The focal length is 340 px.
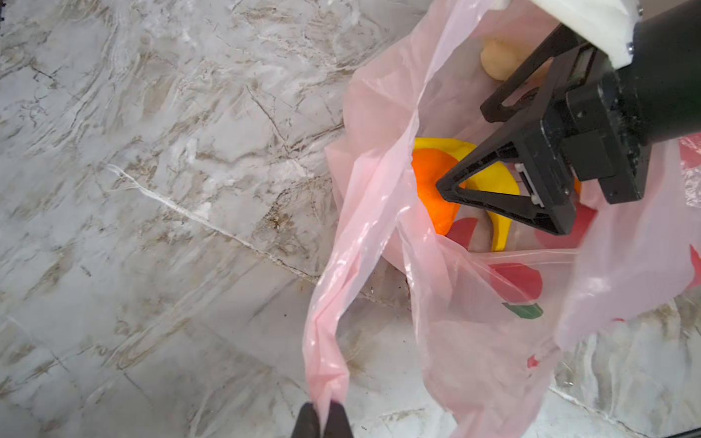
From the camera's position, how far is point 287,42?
1.370 feet

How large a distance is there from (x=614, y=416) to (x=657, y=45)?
24.6cm

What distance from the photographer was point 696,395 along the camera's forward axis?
27.1 cm

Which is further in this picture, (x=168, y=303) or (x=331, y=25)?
(x=331, y=25)

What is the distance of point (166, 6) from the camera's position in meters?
0.453

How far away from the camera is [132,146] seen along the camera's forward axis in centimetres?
37.6

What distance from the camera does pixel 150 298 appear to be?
1.027 ft

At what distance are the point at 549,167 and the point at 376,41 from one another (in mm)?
298

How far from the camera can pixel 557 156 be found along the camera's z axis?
0.177m

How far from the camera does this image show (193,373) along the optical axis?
288 millimetres

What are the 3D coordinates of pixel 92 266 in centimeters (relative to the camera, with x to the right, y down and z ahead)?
(-26.7, 4.6, 32.7)

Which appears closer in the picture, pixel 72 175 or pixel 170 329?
pixel 170 329

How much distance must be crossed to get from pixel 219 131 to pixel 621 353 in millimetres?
426

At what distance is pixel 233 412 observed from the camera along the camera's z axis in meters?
0.276

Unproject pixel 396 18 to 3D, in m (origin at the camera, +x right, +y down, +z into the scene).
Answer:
(0.053, -0.224, 0.421)

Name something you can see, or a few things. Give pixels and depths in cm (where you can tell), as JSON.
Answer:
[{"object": "bag", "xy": [324, 334], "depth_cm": 10.8}, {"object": "pale fruit", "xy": [499, 60], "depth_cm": 35.8}, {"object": "orange tangerine", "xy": [427, 180]}]

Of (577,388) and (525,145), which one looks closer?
(525,145)

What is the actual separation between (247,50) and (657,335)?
488mm
